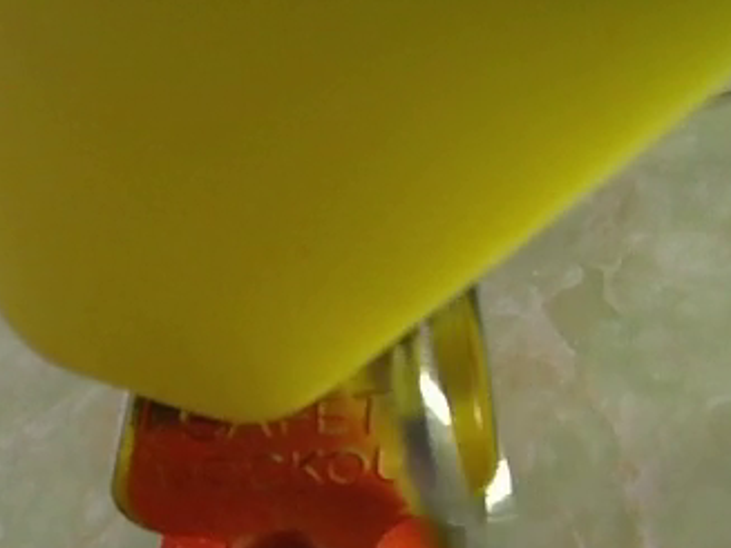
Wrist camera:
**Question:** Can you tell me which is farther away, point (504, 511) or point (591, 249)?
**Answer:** point (591, 249)

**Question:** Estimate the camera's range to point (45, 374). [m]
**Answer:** ~0.539 m

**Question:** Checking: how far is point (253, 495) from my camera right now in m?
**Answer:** ~0.071 m

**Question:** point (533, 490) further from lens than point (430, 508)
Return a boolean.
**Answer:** true

